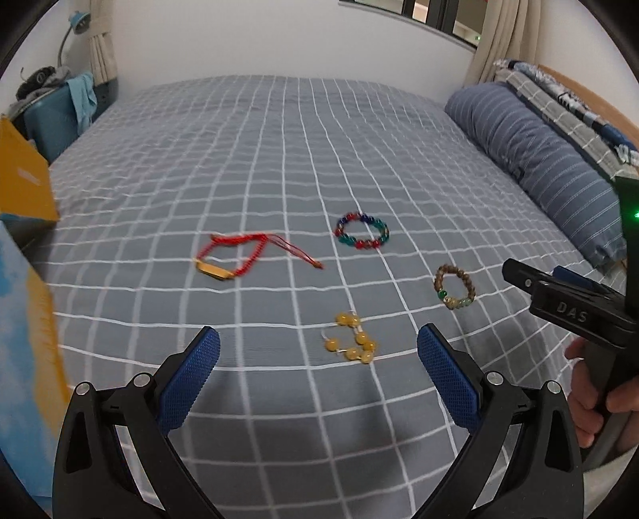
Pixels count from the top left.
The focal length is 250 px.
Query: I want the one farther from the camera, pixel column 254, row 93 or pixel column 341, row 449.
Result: pixel column 254, row 93
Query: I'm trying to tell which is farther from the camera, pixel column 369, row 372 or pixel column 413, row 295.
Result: pixel column 413, row 295
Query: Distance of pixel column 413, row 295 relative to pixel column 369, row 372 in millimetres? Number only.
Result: 92
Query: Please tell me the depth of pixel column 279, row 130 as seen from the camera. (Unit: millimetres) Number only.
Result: 507
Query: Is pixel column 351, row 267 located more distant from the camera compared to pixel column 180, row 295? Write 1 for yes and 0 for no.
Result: 1
